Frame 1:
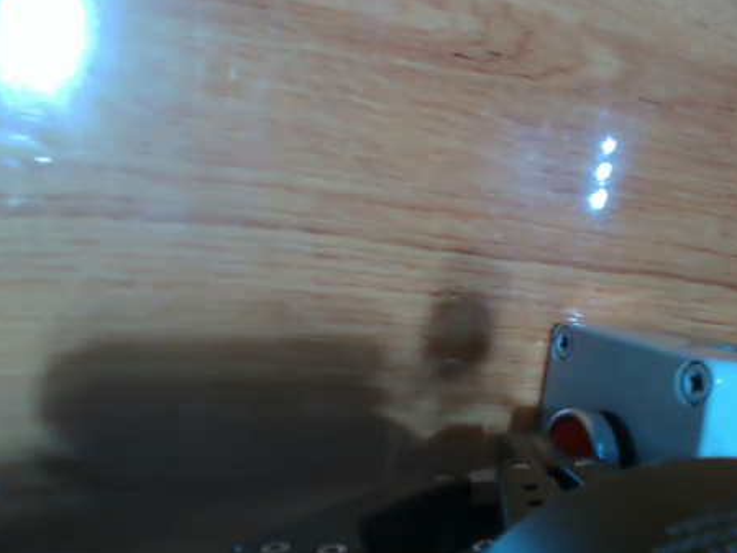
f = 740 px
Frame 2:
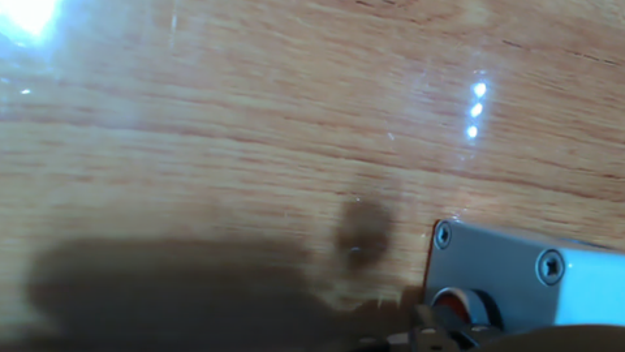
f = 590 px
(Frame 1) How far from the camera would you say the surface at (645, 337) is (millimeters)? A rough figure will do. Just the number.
237
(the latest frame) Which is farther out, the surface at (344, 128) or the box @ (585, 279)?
surface at (344, 128)
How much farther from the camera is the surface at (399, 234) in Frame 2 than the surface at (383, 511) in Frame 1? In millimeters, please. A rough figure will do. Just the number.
126
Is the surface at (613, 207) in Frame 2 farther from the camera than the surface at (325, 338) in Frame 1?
Yep
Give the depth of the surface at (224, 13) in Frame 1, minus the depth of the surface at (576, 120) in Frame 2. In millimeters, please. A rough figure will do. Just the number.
-70
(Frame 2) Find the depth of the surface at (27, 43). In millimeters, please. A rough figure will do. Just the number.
192
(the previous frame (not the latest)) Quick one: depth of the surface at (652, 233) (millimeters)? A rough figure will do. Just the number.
268
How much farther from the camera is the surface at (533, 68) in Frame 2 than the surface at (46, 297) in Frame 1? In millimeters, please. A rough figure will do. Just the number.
66
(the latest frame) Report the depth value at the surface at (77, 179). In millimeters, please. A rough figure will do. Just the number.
201
